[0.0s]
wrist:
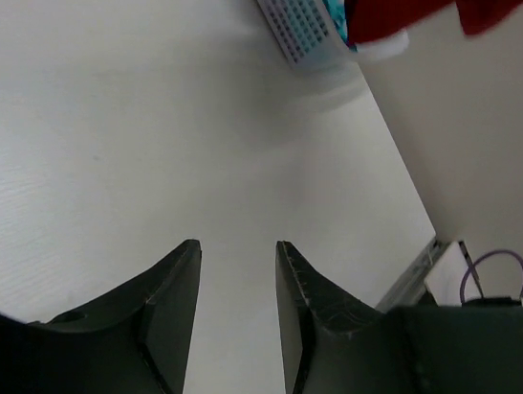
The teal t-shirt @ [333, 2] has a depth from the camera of 19.6 inches.
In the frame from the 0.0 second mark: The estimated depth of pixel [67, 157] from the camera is 12.1 inches.
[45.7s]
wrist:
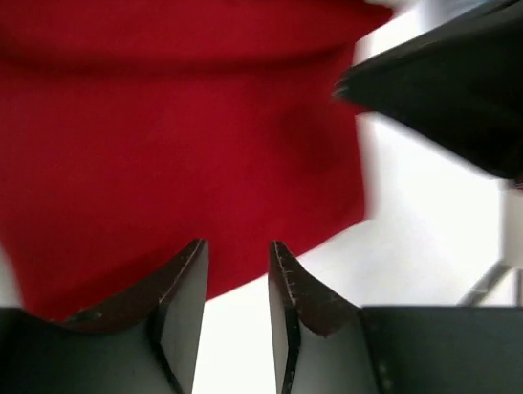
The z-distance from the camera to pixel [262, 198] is 9.9 inches.
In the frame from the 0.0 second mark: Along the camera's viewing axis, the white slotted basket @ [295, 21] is 21.2 inches out.
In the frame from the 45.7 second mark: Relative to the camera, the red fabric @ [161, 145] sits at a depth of 7.9 inches.
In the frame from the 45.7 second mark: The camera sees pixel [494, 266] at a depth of 24.0 inches.
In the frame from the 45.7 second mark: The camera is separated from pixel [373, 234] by 13.9 inches.
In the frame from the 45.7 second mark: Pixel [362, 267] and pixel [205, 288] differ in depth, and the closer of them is pixel [205, 288].
